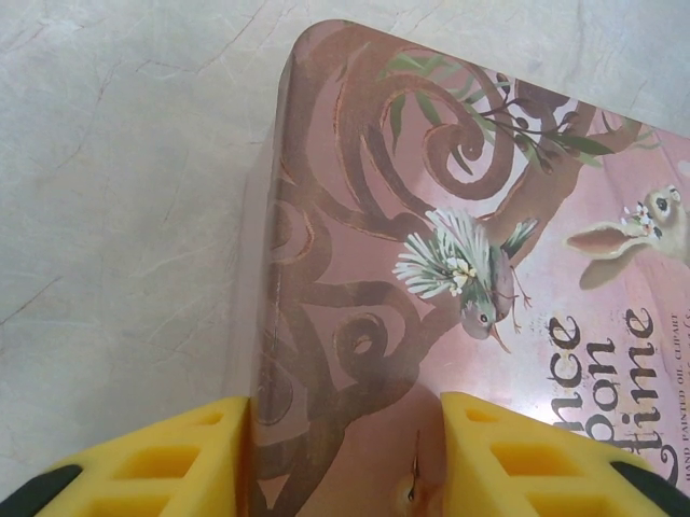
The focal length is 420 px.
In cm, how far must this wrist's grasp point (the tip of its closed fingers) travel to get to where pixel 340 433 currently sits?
1.2

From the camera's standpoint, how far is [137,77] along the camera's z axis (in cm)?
16.4

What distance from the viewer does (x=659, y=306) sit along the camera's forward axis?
0.119 m

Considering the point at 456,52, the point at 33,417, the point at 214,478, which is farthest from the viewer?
the point at 456,52

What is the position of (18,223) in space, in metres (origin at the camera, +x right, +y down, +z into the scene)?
(-0.108, -0.012, 0.141)

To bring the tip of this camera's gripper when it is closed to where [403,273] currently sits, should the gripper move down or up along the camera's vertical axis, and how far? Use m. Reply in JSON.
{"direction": "up", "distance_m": 0.032}

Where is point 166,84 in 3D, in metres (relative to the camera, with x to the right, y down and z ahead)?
(-0.069, -0.070, 0.167)

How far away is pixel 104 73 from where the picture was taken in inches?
6.28

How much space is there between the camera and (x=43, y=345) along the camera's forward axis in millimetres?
137

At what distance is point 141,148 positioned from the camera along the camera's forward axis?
160 millimetres

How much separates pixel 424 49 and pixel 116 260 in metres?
0.122

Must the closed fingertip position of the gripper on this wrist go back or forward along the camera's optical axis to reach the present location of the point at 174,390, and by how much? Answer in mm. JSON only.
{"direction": "forward", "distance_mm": 56}

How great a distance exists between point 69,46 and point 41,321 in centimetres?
10.2

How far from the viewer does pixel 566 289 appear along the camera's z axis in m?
0.108

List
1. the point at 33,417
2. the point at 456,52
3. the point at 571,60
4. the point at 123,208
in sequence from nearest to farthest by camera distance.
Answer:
the point at 33,417 < the point at 123,208 < the point at 456,52 < the point at 571,60

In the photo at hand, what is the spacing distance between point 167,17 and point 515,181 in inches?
6.09

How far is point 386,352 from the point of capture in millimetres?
87

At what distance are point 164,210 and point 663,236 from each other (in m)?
0.167

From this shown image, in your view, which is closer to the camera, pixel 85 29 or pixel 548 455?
pixel 548 455

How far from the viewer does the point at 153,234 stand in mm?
156

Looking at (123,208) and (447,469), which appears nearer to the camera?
(447,469)

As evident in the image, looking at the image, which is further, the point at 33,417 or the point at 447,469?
the point at 33,417

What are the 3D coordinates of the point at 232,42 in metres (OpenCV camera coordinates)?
(-0.046, -0.094, 0.181)

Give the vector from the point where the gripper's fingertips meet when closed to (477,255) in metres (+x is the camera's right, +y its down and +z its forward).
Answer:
(0.032, -0.036, 0.007)

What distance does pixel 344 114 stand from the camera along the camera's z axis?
0.311 feet

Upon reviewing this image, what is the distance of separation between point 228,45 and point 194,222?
0.080 metres

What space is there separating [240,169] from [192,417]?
115mm
